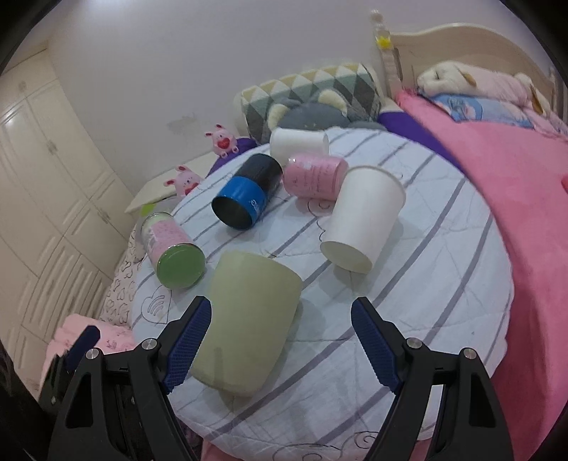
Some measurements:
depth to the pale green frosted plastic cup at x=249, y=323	14 cm
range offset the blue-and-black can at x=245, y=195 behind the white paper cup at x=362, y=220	9 cm
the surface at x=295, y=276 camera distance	17 cm
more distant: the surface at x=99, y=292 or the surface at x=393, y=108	the surface at x=99, y=292
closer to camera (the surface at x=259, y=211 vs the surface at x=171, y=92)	the surface at x=259, y=211
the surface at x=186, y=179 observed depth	64 cm
